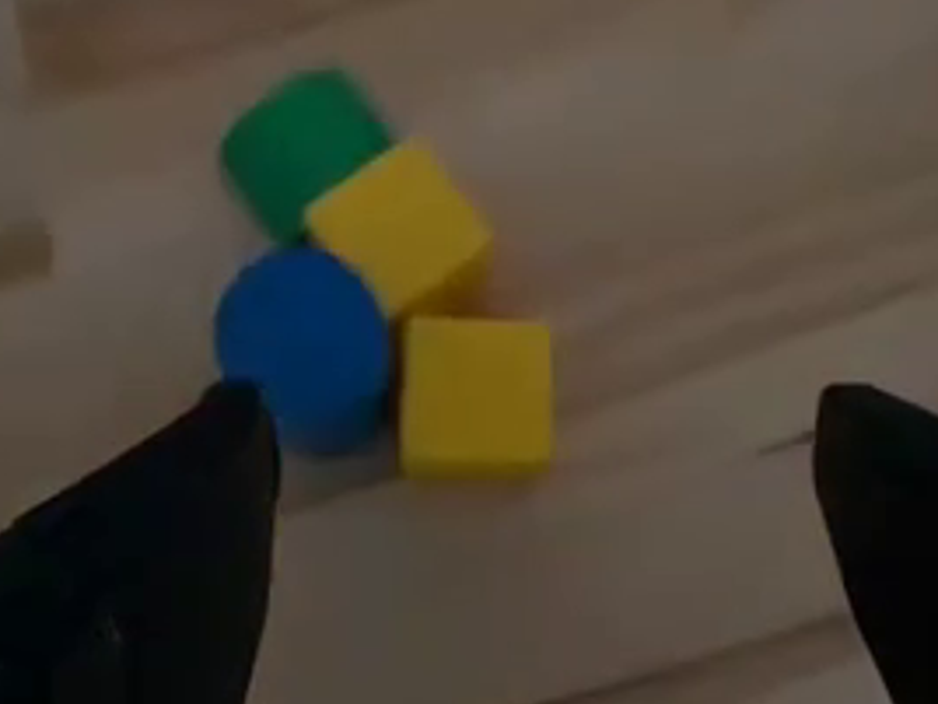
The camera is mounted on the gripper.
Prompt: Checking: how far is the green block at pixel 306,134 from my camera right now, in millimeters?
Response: roughly 237 mm

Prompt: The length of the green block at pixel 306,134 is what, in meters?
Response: roughly 0.034 m

